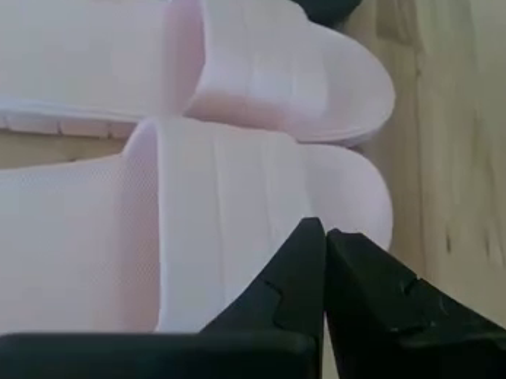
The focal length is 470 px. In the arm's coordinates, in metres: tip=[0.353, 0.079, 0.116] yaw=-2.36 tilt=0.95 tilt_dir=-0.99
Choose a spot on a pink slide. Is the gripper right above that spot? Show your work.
Pink slide: at (37, 63)
Going straight down, the gripper lands at: (222, 343)
Offset right in the picture ≈ -0.108 m
Offset up in the picture ≈ 0.123 m
Picture right, in the arm's axes = (cos(yaw), sin(yaw)) = (cos(-2.36), sin(-2.36)) = (-0.710, -0.704)
Picture up, in the arm's axes = (-sin(yaw), cos(yaw)) = (0.704, -0.710)
Move = offset right · picture right + offset up · picture up = -0.108 · (-0.710, -0.704) + 0.123 · (0.704, -0.710) = (0.163, -0.011) m
Goal = tip + move = (0.353, 0.079) + (0.163, -0.011) = (0.516, 0.068) m
Distance to move = √(0.163² + (-0.011)²) = 0.163 m
Lined up (within 0.02 m)? 0.163 ≥ 0.02, so no
